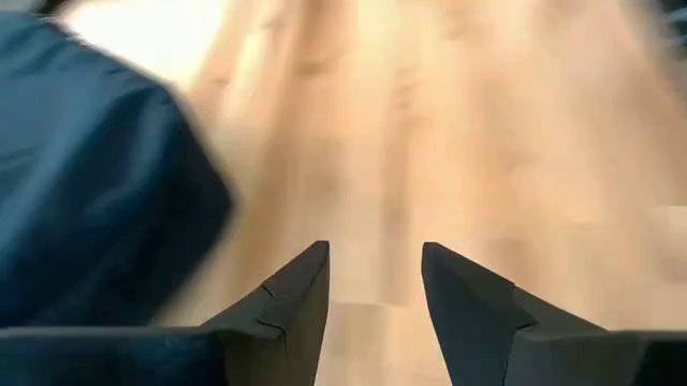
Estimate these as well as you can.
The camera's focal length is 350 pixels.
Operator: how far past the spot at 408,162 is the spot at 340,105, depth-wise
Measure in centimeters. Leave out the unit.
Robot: 4.5
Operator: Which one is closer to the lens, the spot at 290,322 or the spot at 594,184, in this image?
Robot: spot at 290,322
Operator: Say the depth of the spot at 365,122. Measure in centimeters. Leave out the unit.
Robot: 31.4
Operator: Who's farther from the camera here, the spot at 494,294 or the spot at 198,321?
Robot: spot at 198,321
